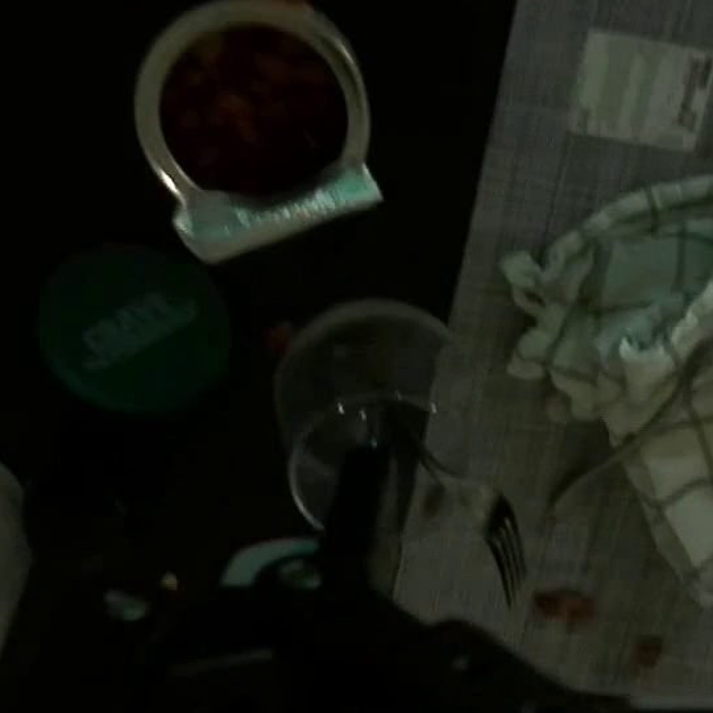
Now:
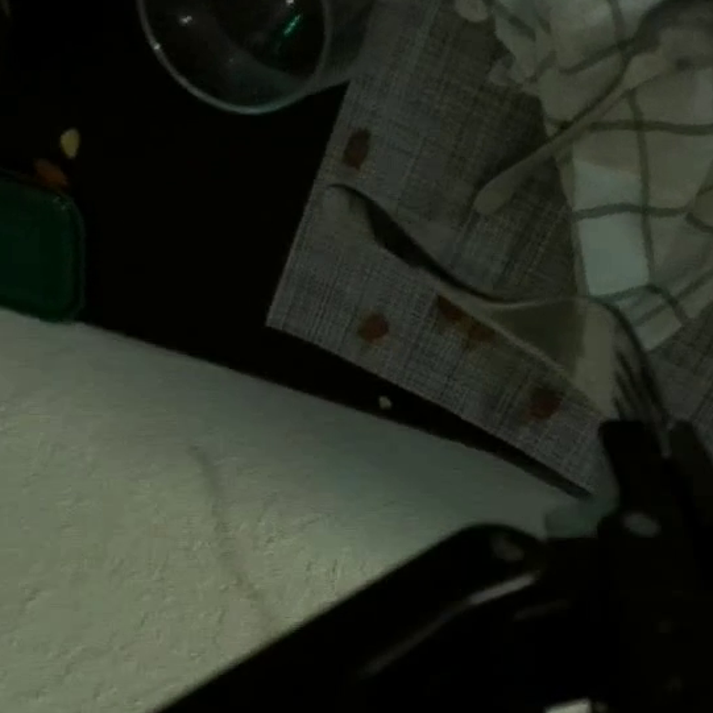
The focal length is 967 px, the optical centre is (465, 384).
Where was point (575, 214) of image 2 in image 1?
[656, 501]
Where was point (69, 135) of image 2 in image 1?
[168, 577]
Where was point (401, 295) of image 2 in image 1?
[500, 606]
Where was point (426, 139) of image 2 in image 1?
[497, 475]
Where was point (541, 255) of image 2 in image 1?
[617, 532]
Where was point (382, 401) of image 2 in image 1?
hidden
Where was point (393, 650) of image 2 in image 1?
on the gripper
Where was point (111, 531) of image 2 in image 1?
out of view
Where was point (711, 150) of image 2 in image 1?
out of view
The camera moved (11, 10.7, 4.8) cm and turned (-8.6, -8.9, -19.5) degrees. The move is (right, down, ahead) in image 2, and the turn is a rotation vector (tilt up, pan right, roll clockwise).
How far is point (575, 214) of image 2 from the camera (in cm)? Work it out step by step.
In image 1: (656, 501)
Lens distortion: small
With the camera's turn undone = (656, 501) rotated by (8.6, 8.9, 19.5) degrees = (785, 444)
Disparity in y = 444 − 214 = 230 px
Pixels from centre = 444 − 384 = 60 px
Depth = (focal length × move down − pixels from centre × move ahead) ÷ disparity = (967 × 10.7 − 60 × 4.8) ÷ 230 = (10346.9 − 288) ÷ 230 = 10058.9 ÷ 230 = 43.7 cm
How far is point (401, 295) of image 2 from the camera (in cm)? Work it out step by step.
In image 1: (500, 606)
Lens distortion: small
With the camera's turn undone = (500, 606) rotated by (8.6, 8.9, 19.5) degrees = (596, 486)
Disparity in x = 596 − 401 = 195 px
Pixels from centre = 596 − 465 = 131 px
Depth = (focal length × move right − pixels from centre × move ahead) ÷ disparity = (967 × 11 − 131 × 4.8) ÷ 195 = (10637 − 628.8) ÷ 195 = 10008.2 ÷ 195 = 51.3 cm
